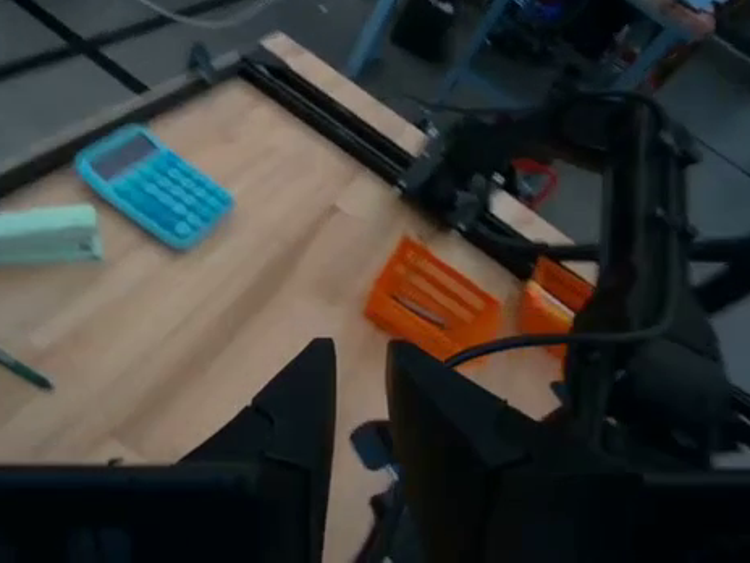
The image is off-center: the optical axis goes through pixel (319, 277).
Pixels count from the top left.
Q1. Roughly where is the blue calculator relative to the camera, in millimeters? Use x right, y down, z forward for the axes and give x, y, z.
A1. (-210, -118, 593)

